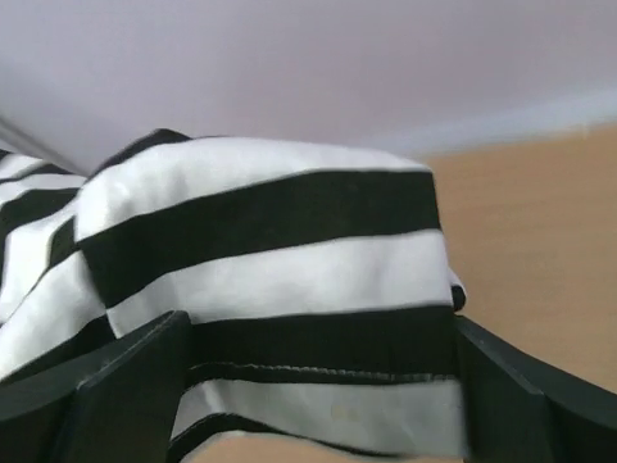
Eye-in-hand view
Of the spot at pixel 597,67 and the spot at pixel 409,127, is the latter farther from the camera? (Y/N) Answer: Y
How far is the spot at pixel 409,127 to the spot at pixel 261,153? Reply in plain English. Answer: The distance from the spot at pixel 409,127 to the spot at pixel 261,153 is 550 mm.
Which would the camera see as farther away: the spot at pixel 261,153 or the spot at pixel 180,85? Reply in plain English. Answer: Given the spot at pixel 261,153 and the spot at pixel 180,85, the farther one from the lens is the spot at pixel 180,85.
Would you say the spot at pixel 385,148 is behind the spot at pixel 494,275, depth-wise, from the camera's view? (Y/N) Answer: Y
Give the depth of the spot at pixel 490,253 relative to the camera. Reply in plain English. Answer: The camera is separated from the spot at pixel 490,253 by 522 mm.
